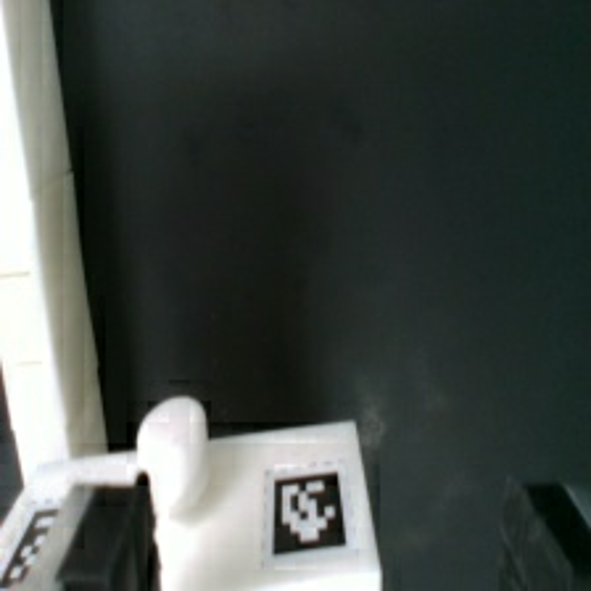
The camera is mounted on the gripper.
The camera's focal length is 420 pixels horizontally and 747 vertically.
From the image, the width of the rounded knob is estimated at 1.9 cm.
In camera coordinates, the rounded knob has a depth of 11.4 cm.
